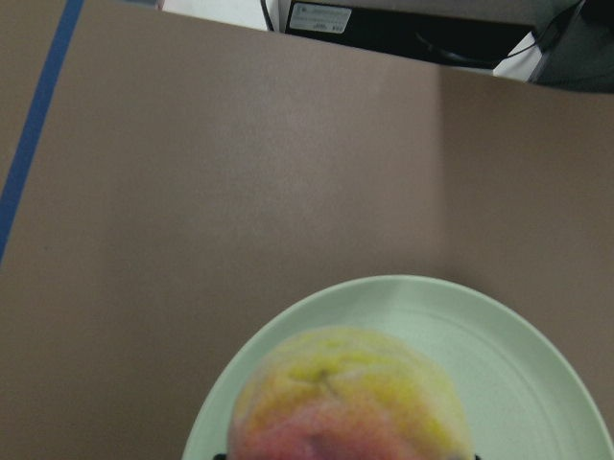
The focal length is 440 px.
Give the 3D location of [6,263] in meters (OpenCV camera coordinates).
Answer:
(-0.160, 0.019, 0.235)

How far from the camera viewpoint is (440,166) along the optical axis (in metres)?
0.30

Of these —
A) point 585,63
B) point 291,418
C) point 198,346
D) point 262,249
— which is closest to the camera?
point 291,418

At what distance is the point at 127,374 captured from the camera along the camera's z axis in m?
0.23

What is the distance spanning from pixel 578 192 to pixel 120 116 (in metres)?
0.31

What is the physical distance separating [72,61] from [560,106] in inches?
13.46

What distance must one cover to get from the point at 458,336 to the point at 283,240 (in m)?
0.12

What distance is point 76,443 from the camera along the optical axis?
0.22 metres

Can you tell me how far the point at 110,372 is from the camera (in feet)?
0.75

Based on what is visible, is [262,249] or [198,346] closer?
[198,346]

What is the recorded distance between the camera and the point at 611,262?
11.96 inches

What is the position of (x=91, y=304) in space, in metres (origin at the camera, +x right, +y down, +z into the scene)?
(-0.115, 0.041, 0.237)

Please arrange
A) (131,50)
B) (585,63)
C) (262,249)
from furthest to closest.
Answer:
(585,63) > (131,50) > (262,249)

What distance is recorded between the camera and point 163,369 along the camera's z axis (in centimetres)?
23.4

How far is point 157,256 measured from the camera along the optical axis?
0.820ft

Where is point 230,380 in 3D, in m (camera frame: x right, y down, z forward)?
(-0.037, 0.074, 0.214)

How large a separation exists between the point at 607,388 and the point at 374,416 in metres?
0.18

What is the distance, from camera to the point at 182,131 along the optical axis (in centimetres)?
27.3

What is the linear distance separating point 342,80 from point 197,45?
0.328ft

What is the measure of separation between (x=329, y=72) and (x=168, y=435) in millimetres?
244

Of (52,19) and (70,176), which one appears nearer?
(70,176)

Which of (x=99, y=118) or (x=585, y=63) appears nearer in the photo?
(x=99, y=118)

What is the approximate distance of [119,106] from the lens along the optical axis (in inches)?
10.64
